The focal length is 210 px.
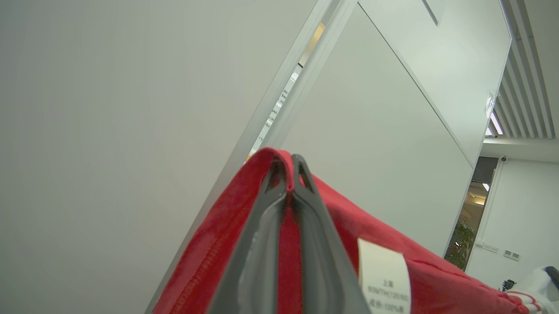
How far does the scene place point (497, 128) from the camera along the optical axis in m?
2.842

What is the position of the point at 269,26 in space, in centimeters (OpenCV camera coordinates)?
(-1.9, -24.4, 41.8)

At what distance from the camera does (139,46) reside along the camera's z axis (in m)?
0.317

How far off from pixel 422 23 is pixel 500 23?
2.382ft

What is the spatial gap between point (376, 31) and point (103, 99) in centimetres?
61.7

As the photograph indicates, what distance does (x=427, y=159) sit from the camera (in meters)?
0.736

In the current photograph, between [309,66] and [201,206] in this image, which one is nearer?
[201,206]

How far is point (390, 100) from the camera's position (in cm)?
61.0

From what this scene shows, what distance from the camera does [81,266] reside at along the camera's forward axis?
0.301m

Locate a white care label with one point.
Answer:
[384,278]

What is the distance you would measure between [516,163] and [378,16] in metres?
4.034

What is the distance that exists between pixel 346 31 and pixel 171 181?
0.502 metres

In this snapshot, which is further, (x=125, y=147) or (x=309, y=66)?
(x=309, y=66)

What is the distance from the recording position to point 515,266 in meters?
2.421

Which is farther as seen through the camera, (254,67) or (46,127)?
(254,67)

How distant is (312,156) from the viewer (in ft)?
1.626

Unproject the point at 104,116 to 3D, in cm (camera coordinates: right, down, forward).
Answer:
(-25.4, -4.9, 30.3)

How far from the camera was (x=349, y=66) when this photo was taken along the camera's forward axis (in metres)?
0.521
